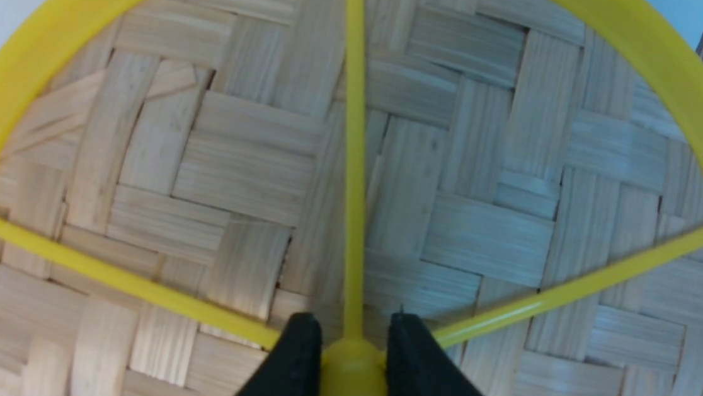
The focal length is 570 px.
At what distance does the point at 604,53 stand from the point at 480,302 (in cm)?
6.3

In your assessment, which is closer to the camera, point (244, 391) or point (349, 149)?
point (244, 391)

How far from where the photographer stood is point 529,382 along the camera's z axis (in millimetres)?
124

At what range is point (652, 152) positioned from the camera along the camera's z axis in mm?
134

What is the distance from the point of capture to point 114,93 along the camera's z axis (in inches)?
5.11

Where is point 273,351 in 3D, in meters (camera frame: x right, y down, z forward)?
(-0.013, 0.026, 0.096)

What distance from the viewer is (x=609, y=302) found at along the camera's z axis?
0.128m

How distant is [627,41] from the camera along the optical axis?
5.13 inches

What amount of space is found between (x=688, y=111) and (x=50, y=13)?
0.146 meters

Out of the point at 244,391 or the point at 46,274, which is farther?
the point at 46,274

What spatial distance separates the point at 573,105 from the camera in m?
0.130

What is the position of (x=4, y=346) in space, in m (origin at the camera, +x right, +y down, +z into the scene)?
(-0.079, 0.034, 0.129)

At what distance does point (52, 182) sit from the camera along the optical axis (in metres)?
0.124

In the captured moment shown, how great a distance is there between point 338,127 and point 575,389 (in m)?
0.078

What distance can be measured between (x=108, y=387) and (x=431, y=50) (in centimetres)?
10.5

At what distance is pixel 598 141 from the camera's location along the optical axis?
13.1 cm

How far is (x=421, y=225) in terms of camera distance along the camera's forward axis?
0.126m

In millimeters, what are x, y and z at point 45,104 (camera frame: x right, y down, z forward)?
(-69, -21, 128)

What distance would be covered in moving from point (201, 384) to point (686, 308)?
0.110 metres

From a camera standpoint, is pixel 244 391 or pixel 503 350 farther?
pixel 503 350

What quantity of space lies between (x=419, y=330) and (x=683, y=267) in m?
0.069
